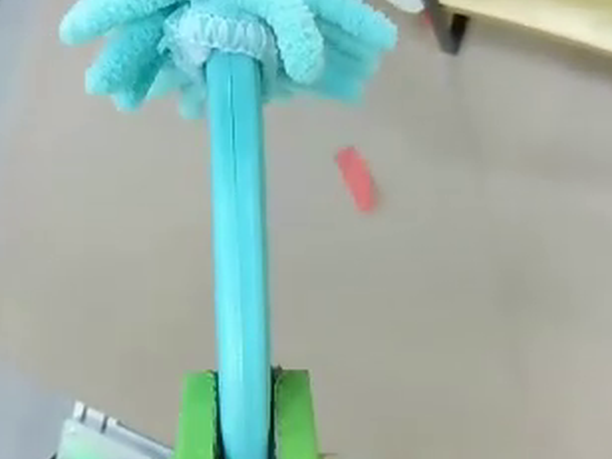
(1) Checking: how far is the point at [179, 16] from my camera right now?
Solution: 122 mm
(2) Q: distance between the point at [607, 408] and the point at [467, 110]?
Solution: 260 mm
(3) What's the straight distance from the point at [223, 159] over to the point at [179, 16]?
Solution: 27 mm
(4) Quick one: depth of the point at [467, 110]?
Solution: 549 mm
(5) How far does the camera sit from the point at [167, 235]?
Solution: 621 mm
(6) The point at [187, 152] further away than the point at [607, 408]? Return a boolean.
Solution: true
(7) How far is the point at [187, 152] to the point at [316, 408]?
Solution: 244 mm
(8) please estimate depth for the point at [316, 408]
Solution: 594 mm
